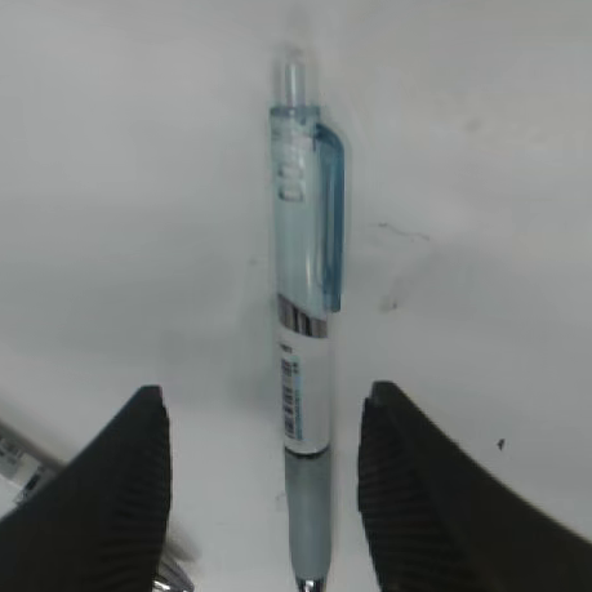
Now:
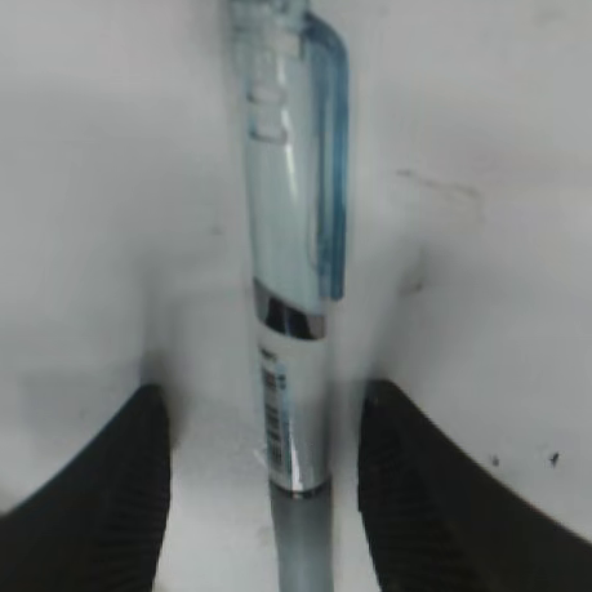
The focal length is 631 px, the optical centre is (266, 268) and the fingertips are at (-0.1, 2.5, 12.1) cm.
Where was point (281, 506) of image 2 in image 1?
[292, 466]
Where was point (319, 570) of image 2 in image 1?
[320, 520]
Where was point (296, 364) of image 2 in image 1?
[306, 355]
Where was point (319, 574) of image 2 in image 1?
[320, 523]
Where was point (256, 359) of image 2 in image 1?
[277, 350]
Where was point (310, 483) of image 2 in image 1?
[314, 447]
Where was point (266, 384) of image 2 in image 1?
[284, 370]
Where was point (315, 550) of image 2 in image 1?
[317, 504]
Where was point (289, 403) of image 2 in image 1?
[300, 383]
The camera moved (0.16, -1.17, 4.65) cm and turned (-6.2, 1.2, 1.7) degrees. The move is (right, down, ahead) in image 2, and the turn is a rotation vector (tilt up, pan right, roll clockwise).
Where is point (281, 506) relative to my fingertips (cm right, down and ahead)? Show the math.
In image 1: (292, 466)
Lens distortion: small
Without the rotation = (292, 466) rotated by (6.2, -1.2, -1.7) degrees = (283, 392)
Parallax in y = 392 - 506 = -114 px
Pixels from centre = 392 - 268 = 124 px
Depth = (focal length · move down - pixels from centre · move ahead) / parallax = (631 · (-1.17) - 124 · 4.65) / (-114) = (-738.27 - 576.6) / (-114) = -1314.87 / (-114) = 11.5 cm
Right of the camera = (x - centre x) · depth / focal length = (281 - 266) · 11.5 / 631 = 0.3 cm
Down from the camera = (y - centre y) · depth / focal length = (506 - 268) · 11.5 / 631 = 4.3 cm
From the fingertips = (right, down, depth) - fingertips = (0.3, 4.3, 11.5) - (-0.1, 2.5, 12.1) = (0.4, 1.8, -0.6) cm
Would the fingertips close on that exact spot? maybe
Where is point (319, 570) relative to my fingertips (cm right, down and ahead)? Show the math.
In image 1: (320, 520)
Lens distortion: small
Without the rotation = (320, 520) rotated by (6.2, -1.2, -1.7) degrees = (311, 442)
Parallax in y = 442 - 570 = -128 px
Pixels from centre = 442 - 268 = 174 px
Depth = (focal length · move down - pixels from centre · move ahead) / parallax = (631 · (-1.17) - 174 · 4.65) / (-128) = (-738.27 - 809.1) / (-128) = -1547.37 / (-128) = 12.1 cm
Right of the camera = (x - centre x) · depth / focal length = (319 - 266) · 12.1 / 631 = 1.0 cm
Down from the camera = (y - centre y) · depth / focal length = (570 - 268) · 12.1 / 631 = 5.8 cm
From the fingertips = (right, down, depth) - fingertips = (1.0, 5.8, 12.1) - (-0.1, 2.5, 12.1) = (1.1, 3.3, 0.0) cm
Would the fingertips close on that exact spot? no
